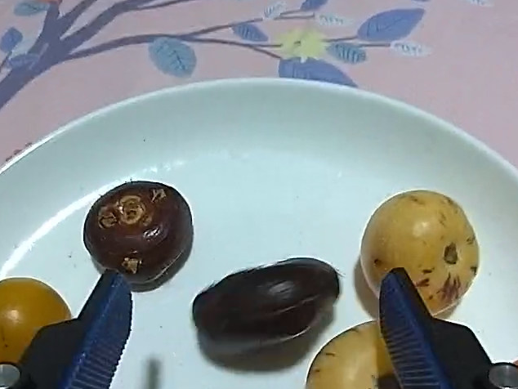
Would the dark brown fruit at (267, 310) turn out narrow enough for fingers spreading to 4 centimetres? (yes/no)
yes
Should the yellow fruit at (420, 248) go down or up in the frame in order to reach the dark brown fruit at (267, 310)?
down
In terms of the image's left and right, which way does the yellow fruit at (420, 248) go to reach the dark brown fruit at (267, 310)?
left
